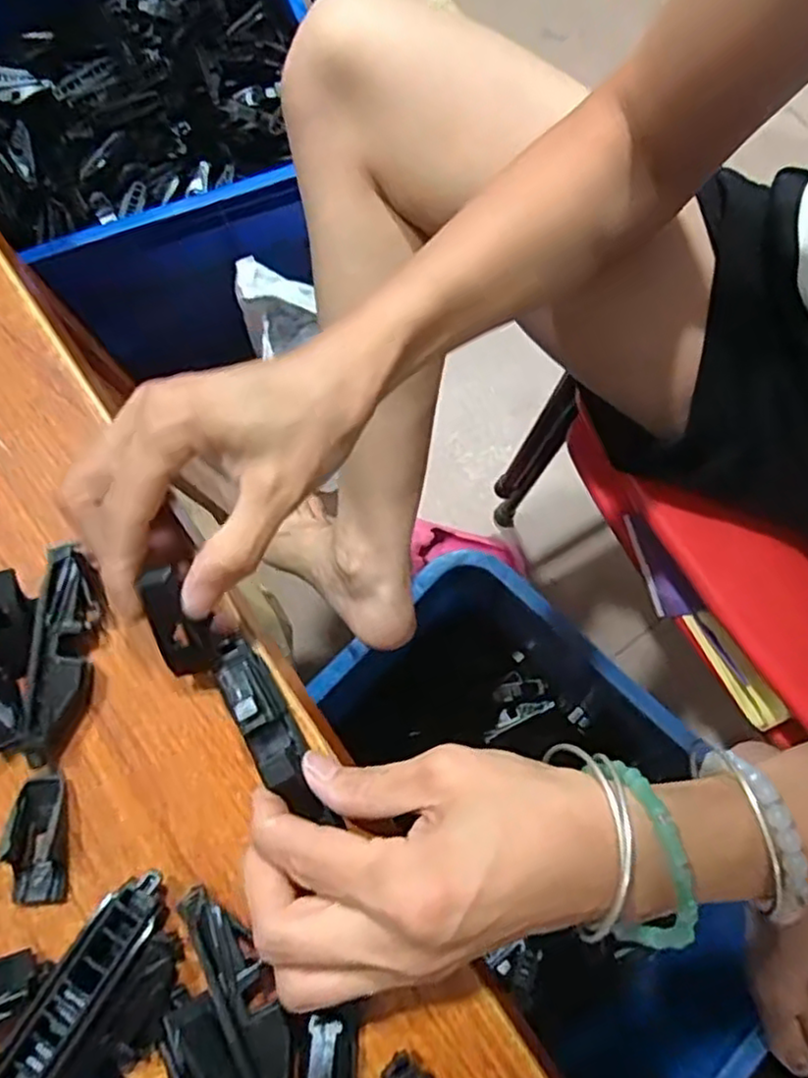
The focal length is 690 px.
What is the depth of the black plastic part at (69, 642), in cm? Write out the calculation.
Opposite edges: (73, 544), (40, 767)
Physical size ≈ 8.5 cm
Apparent size = sqrt((73 - 40)^2 + (767 - 544)^2) = 225 px
Depth = focal length * physical size / apparent size = 690 * 8.5 / 225 = 26.1 cm
